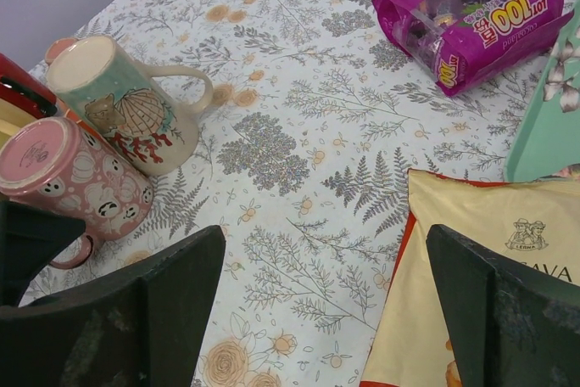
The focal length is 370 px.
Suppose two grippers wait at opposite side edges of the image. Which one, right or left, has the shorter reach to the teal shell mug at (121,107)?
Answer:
Left.
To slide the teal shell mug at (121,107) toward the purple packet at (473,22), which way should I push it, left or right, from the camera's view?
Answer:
Right.
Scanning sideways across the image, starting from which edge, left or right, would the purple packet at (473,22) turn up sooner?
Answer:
Right.
